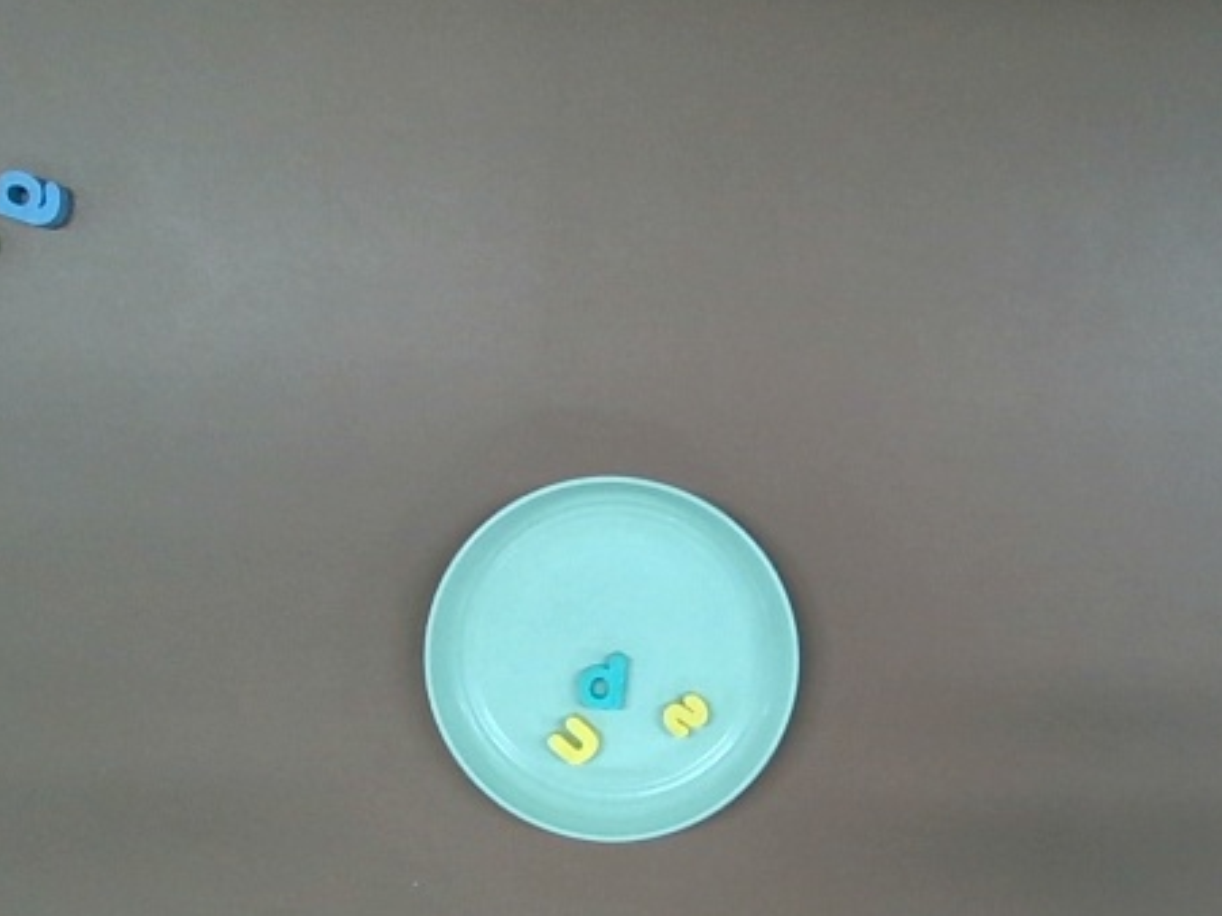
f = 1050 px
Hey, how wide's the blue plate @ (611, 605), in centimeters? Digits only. 19.7
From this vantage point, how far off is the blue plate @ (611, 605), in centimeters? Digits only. 57.0
